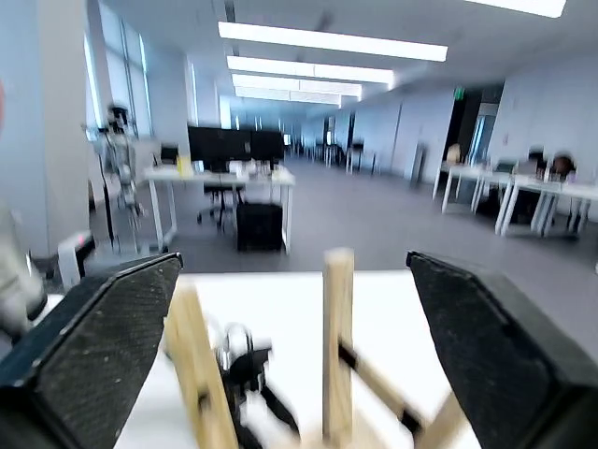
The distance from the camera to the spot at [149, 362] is 8.1cm.
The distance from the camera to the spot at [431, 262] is 8.3cm.
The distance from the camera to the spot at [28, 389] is 6.4cm.
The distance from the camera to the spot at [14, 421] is 7.3cm.
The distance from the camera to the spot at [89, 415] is 6.9cm.
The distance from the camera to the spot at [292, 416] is 34.5cm.
